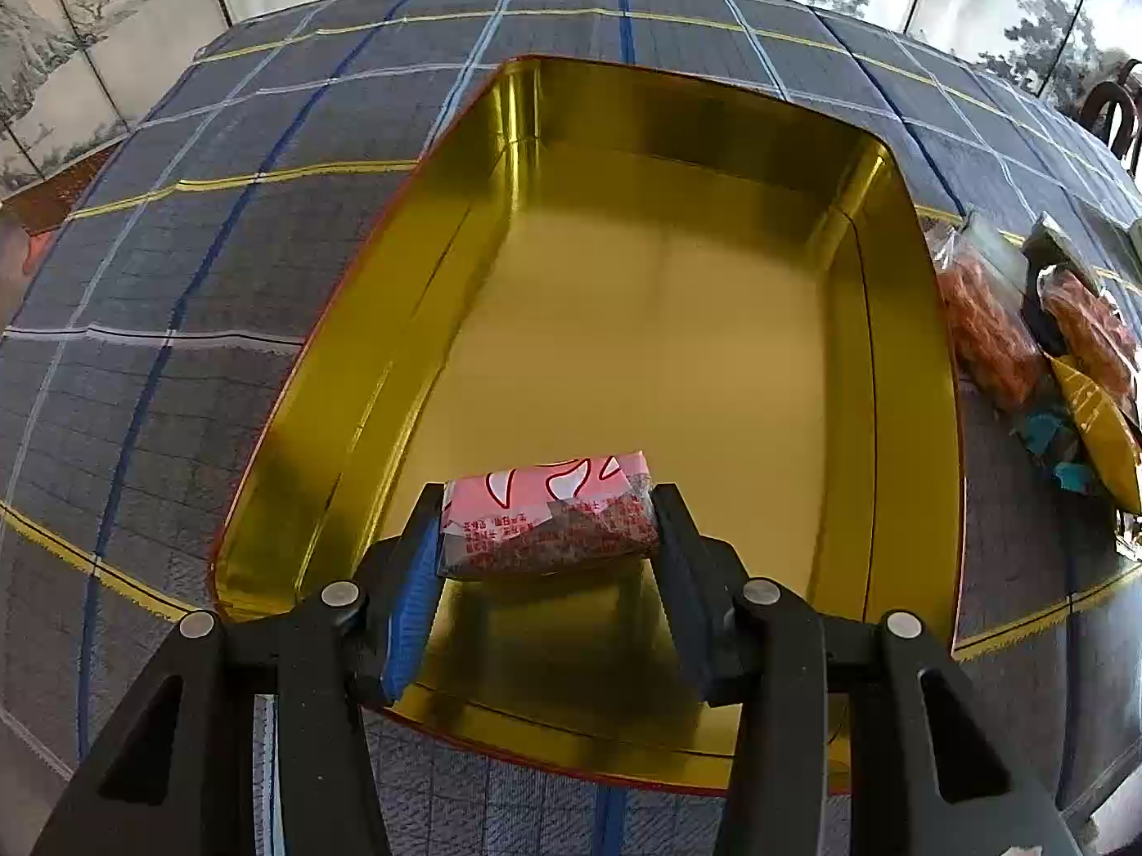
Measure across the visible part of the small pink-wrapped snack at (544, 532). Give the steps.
Physical size ≈ 2.5 cm
Edges: (534, 466), (551, 571)
Apparent size = √((551 - 534)² + (571 - 466)²) = 106 px
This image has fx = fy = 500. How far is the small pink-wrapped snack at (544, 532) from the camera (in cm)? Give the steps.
Distance from the camera = focal length · physical size / apparent size = 500 · 2.5 / 106 = 11.8 cm
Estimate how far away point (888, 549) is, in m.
0.124
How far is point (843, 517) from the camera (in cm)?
14.2
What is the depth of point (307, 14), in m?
0.383
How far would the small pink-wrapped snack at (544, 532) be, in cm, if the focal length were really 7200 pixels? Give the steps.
Distance from the camera = focal length · physical size / apparent size = 7200 · 2.5 / 106 = 169.8 cm
